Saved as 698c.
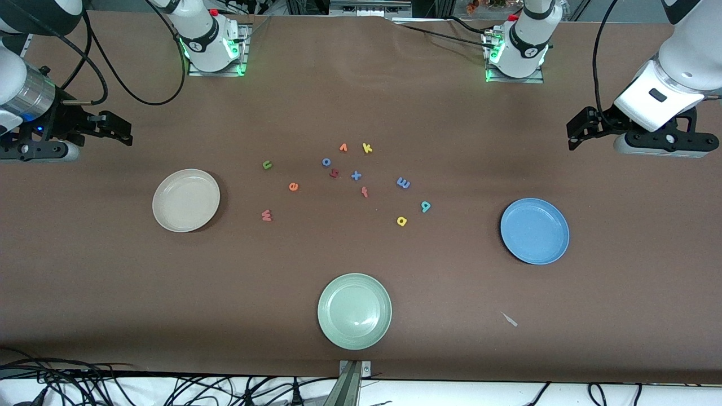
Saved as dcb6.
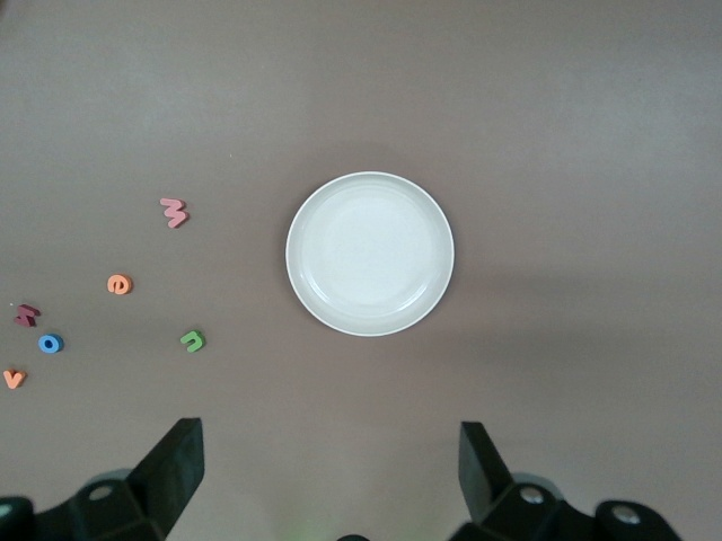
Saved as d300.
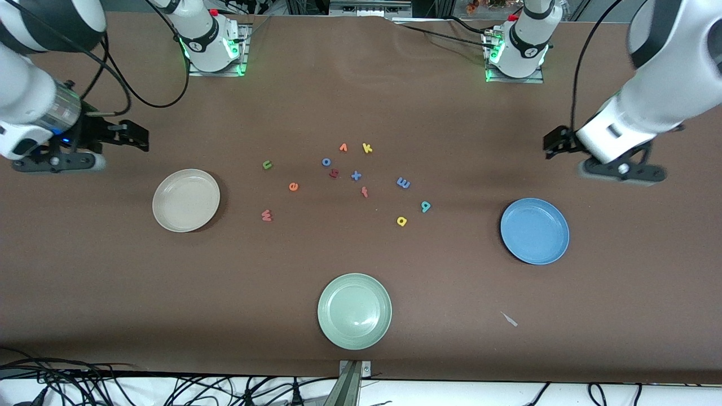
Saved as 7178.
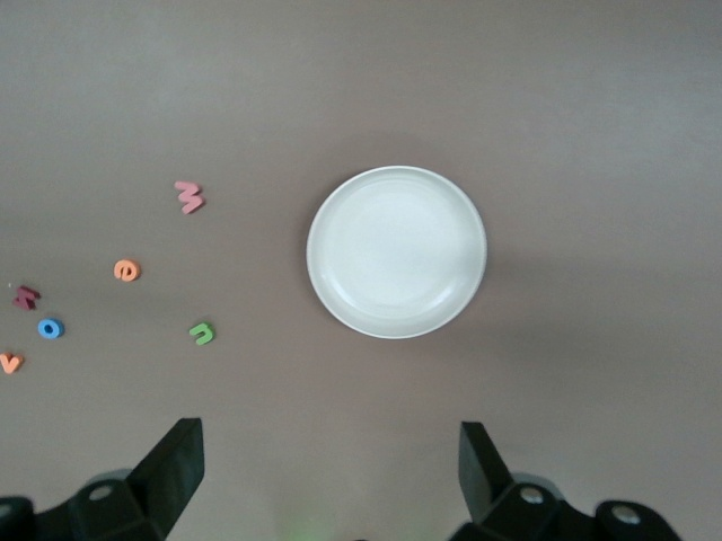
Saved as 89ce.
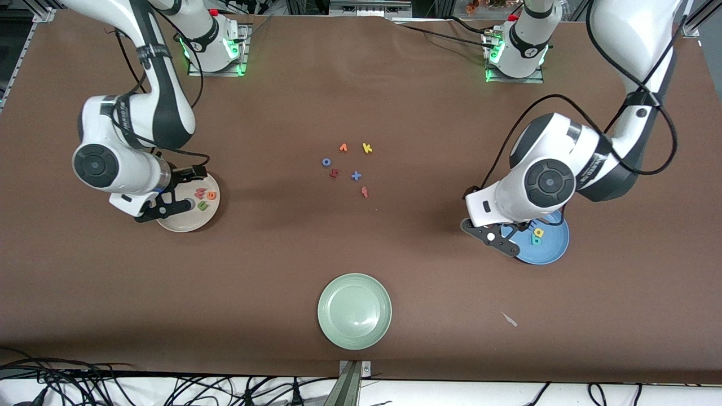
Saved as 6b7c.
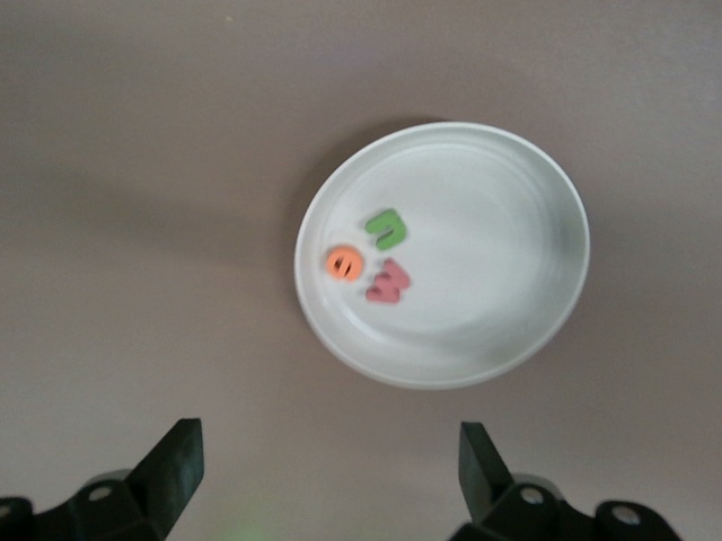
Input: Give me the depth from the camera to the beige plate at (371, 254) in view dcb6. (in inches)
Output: 21.1
